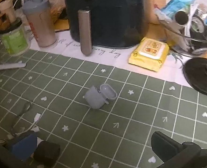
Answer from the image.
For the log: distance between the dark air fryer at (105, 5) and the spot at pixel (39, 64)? ~274 millimeters
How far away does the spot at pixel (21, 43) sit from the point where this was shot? ~565 millimeters
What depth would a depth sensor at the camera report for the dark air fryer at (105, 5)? ~438 millimeters
